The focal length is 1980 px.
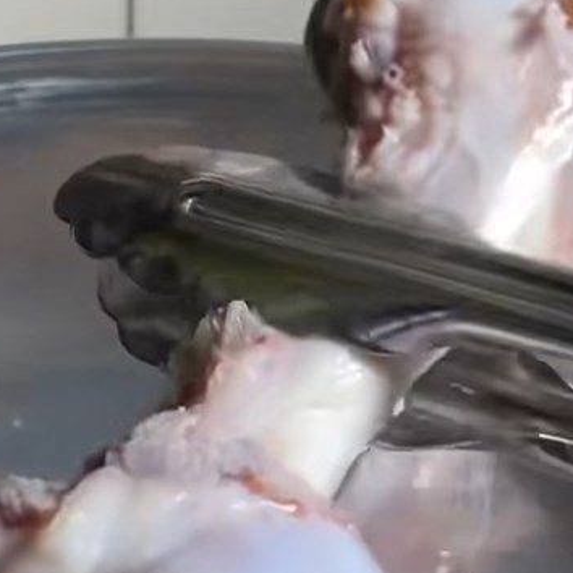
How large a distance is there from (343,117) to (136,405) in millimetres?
102

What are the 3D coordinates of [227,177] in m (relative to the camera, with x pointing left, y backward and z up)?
(0.01, -0.49, 0.03)

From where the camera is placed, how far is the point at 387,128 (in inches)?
19.4

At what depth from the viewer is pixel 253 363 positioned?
1.41ft

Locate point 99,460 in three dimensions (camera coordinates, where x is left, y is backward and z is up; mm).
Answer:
(36, -381, -33)

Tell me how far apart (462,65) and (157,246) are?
0.29 feet

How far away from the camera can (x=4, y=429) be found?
0.55 m

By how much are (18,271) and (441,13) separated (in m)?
0.16

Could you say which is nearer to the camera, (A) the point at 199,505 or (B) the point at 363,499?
(A) the point at 199,505

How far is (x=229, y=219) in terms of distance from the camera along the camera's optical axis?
1.55 ft

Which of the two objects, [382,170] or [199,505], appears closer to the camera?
[199,505]

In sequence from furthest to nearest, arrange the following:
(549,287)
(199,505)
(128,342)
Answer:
(128,342)
(549,287)
(199,505)

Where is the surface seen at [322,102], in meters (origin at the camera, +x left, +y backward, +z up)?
(-0.01, -0.54, 0.05)

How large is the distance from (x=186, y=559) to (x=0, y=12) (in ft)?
1.46

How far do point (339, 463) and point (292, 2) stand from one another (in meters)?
0.40

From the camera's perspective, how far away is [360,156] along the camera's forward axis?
49 cm

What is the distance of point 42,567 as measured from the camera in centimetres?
35

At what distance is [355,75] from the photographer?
1.63ft

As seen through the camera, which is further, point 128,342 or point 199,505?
point 128,342

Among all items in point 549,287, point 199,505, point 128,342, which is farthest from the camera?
point 128,342

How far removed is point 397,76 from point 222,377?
110mm

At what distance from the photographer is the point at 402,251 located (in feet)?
1.48

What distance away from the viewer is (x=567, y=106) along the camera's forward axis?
0.50 m
